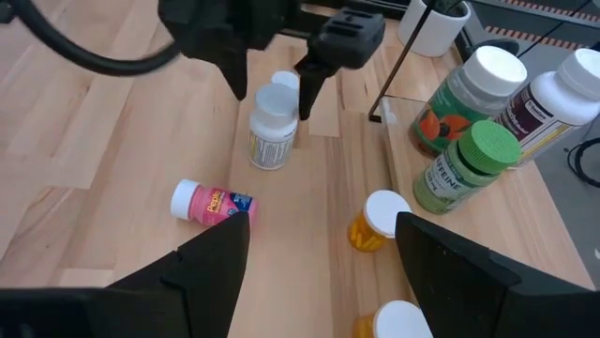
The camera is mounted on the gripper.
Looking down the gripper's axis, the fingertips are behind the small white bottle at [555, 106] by 0.195 metres.
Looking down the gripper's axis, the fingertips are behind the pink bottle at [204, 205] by 0.157 metres.
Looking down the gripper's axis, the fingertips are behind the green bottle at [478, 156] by 0.136 metres.
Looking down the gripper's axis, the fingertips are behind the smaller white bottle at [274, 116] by 0.189 metres.
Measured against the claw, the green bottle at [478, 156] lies right.
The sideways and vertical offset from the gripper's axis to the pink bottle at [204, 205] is 0.098 metres to the left and 0.073 metres down.
